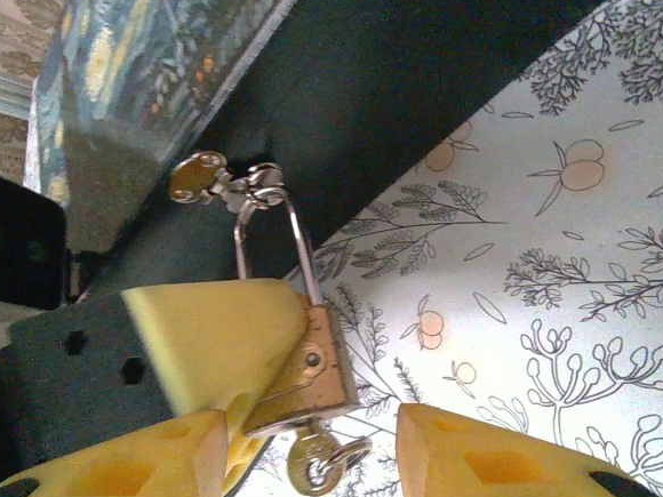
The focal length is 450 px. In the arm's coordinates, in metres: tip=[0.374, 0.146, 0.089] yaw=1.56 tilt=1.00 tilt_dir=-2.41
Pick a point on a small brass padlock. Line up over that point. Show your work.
Small brass padlock: at (306, 367)
Spot straight below the gripper: (346, 422)
Error right in the image: about -0.007 m
Error up in the image: about 0.012 m
Image right, in the arm's axes = (cos(yaw), sin(yaw)) = (cos(1.56), sin(1.56)) = (0.011, 1.000)
Image up, in the arm's axes = (-sin(yaw), cos(yaw)) = (-1.000, 0.011)
Move = error right * image right + error up * image up = -0.007 * (0.011, 1.000) + 0.012 * (-1.000, 0.011) = (-0.012, -0.007) m
Target = tip + move = (0.374, 0.146) + (-0.012, -0.007) = (0.362, 0.139) m
Distance to move = sqrt((-0.012)^2 + (-0.007)^2) = 0.014 m
Already lined up (within 0.02 m)? 0.014 < 0.02, so yes
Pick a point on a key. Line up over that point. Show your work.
Key: at (318, 458)
Spot straight below the gripper: (346, 422)
Error right in the image: about -0.007 m
Error up in the image: about -0.009 m
Image right, in the arm's axes = (cos(yaw), sin(yaw)) = (cos(1.56), sin(1.56)) = (0.011, 1.000)
Image up, in the arm's axes = (-sin(yaw), cos(yaw)) = (-1.000, 0.011)
Move = error right * image right + error up * image up = -0.007 * (0.011, 1.000) + (-0.009) * (-1.000, 0.011) = (0.009, -0.007) m
Target = tip + move = (0.374, 0.146) + (0.009, -0.007) = (0.383, 0.139) m
Distance to move = sqrt(0.009^2 + (-0.007)^2) = 0.011 m
Already lined up (within 0.02 m)? 0.011 < 0.02, so yes
